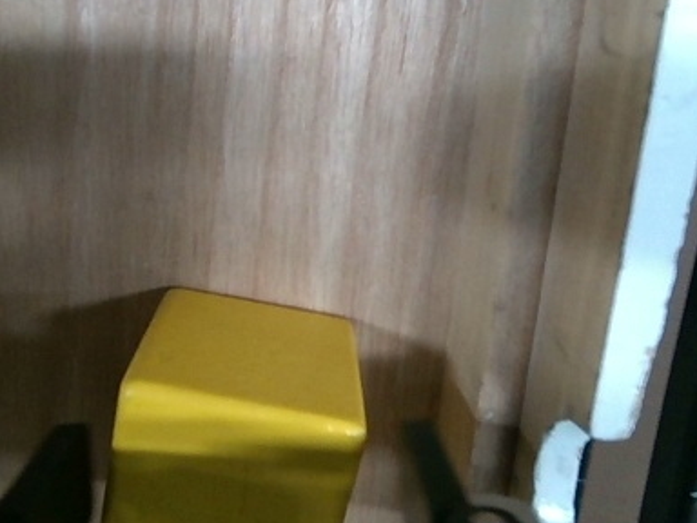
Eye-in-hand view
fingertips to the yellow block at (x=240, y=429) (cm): 3.3
